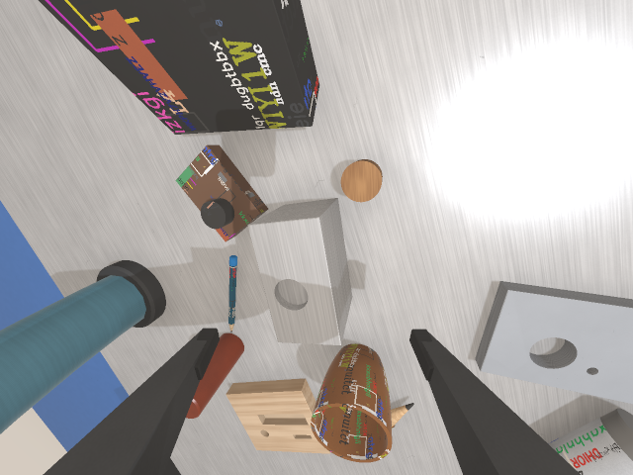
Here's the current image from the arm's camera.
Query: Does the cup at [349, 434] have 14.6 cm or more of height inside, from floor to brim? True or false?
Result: false
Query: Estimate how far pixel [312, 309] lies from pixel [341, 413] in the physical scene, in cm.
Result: ~14.1 cm
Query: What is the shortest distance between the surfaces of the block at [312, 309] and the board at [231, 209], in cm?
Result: ~1.7 cm
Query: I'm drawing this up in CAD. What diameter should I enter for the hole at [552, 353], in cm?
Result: ~3.2 cm
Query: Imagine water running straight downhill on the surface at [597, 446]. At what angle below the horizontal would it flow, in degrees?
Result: ~86 degrees
